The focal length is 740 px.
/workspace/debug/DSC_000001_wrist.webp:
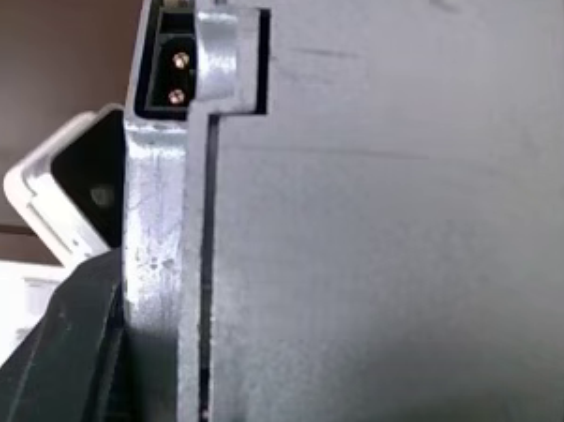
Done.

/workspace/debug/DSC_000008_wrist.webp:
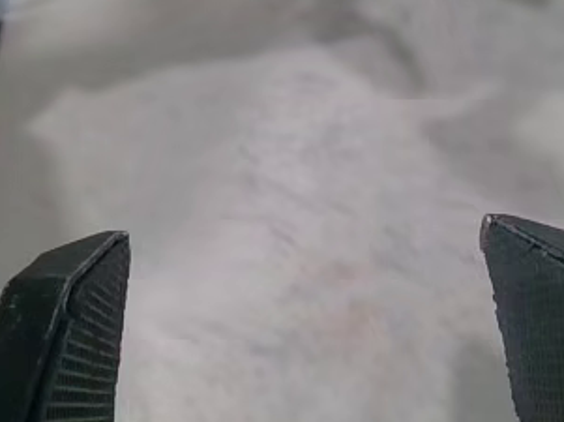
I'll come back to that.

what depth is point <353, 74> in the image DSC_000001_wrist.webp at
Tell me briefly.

Around 6.8 cm.

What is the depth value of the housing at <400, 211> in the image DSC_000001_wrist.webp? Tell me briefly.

Depth: 6.5 cm.

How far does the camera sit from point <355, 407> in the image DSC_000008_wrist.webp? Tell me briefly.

It's roughly 19.2 cm from the lens.

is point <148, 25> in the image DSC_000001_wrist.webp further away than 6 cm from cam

yep

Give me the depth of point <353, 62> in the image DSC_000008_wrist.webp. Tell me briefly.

Somewhere near 28.0 cm.

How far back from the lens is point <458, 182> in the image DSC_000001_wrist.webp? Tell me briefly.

It's 6.6 cm away.

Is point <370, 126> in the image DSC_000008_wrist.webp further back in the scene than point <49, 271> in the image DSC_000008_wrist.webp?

yep

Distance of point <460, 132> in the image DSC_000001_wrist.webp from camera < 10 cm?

yep

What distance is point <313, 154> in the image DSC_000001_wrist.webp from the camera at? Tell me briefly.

The depth is 6.5 cm.

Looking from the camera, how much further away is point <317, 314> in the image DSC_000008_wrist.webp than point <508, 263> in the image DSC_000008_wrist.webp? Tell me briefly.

11.3 cm farther.

